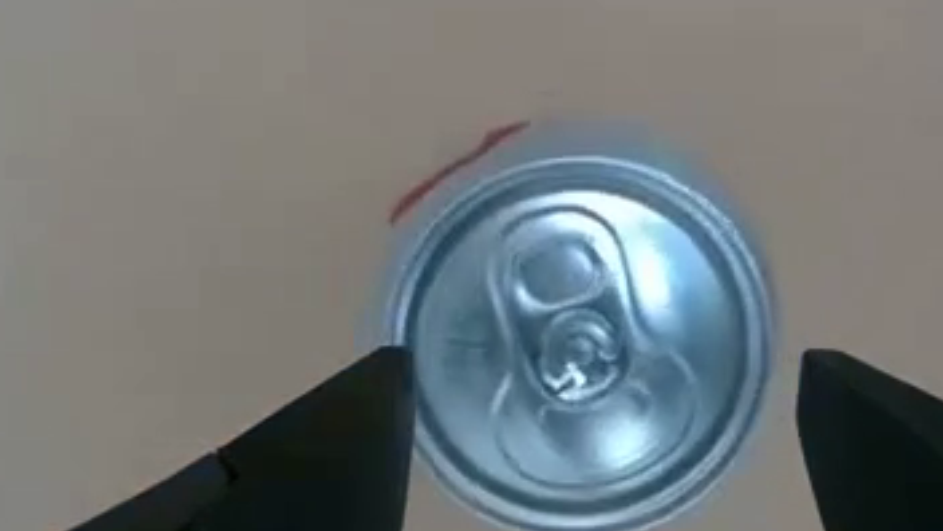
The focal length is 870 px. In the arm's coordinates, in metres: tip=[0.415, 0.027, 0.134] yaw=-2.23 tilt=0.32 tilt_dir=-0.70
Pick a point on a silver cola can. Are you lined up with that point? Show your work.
Silver cola can: pixel (582, 347)
Going straight down, the gripper lands at: (605, 368)
Offset right in the image ≈ -0.003 m
Offset up in the image ≈ 0.003 m
Image right, in the arm's axes = (cos(yaw), sin(yaw)) = (cos(-2.23), sin(-2.23)) = (-0.612, -0.790)
Image up, in the arm's axes = (-sin(yaw), cos(yaw)) = (0.790, -0.612)
Move = offset right * image right + offset up * image up = -0.003 * (-0.612, -0.790) + 0.003 * (0.790, -0.612) = (0.004, 0.001) m
Goal = tip + move = (0.415, 0.027) + (0.004, 0.001) = (0.419, 0.028) m
Distance to move = sqrt(0.004^2 + 0.001^2) = 0.004 m
Lined up (within 0.02 m)? 0.004 < 0.02, so yes
